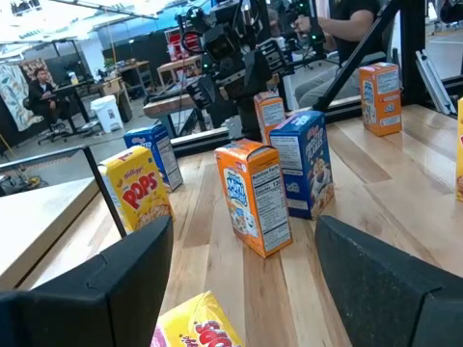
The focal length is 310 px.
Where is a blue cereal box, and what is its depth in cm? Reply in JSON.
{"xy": [298, 138], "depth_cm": 35.7}
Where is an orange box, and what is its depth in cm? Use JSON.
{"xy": [249, 159], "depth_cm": 31.6}
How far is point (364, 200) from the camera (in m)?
0.415
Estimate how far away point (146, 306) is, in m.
0.079
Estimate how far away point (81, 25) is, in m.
4.217
